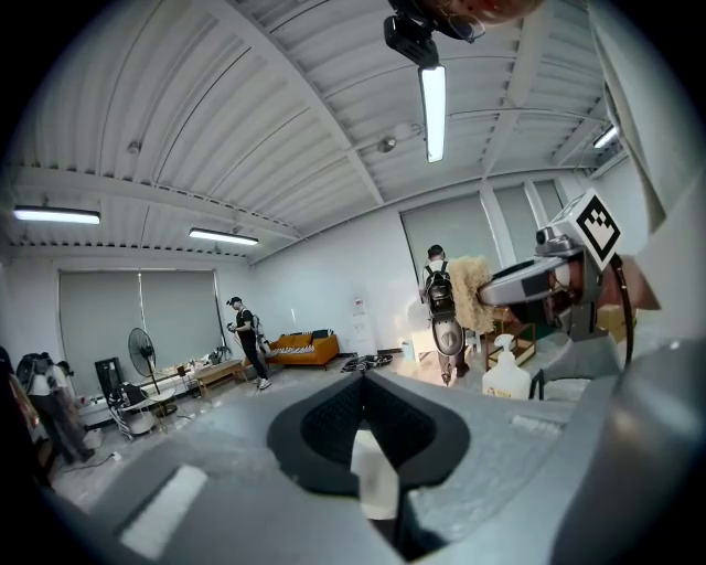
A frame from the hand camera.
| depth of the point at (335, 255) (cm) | 325.0 |
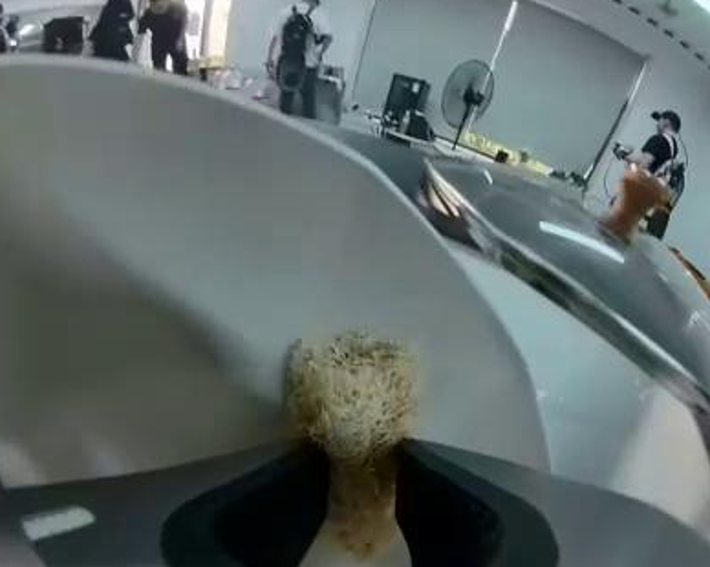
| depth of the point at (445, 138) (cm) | 338.1 |
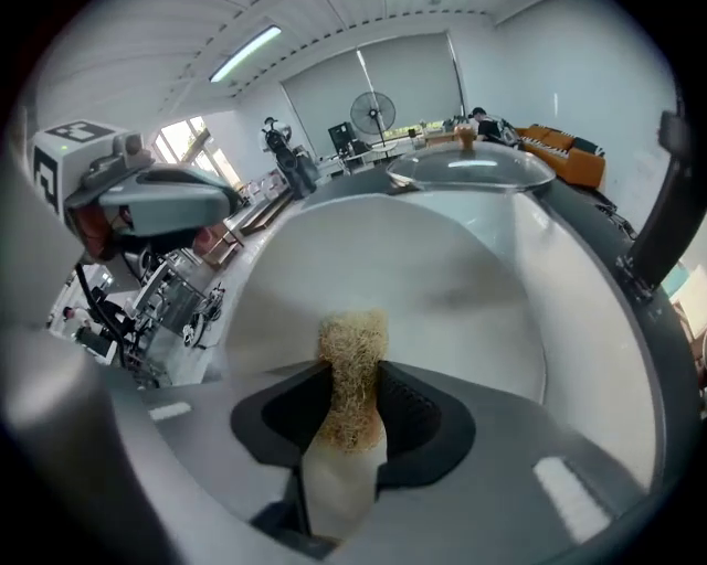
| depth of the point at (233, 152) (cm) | 325.7 |
